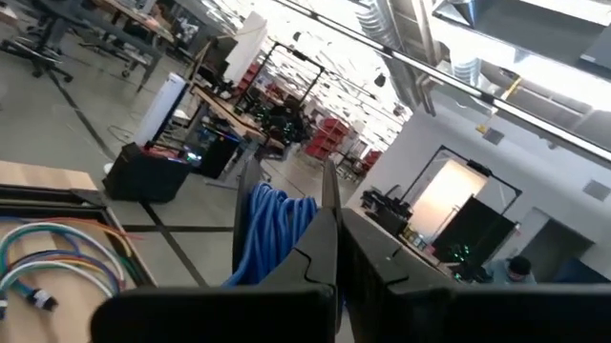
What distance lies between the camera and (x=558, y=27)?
219.3cm

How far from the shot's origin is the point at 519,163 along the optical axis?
404.5 cm

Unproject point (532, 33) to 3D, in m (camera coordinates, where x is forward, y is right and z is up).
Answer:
(2.251, 1.689, 0.996)

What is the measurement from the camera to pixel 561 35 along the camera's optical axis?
217.4 centimetres

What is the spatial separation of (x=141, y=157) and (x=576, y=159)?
15.856 ft

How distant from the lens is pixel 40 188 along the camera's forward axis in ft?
2.004

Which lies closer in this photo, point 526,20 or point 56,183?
point 56,183

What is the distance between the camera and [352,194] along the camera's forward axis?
16.752ft

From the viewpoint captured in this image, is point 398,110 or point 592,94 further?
point 398,110

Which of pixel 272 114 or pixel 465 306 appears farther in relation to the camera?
pixel 272 114

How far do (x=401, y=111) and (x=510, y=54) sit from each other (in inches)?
94.98

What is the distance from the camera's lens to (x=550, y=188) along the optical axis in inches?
152.61

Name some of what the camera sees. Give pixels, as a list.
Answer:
- coil (272, 233)

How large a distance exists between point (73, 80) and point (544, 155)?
5796 mm

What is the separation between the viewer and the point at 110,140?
9.082 feet

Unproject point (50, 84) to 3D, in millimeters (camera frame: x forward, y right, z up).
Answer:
(2997, -2504, 827)

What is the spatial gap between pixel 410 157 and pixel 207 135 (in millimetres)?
2987

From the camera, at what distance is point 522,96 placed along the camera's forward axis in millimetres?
3517
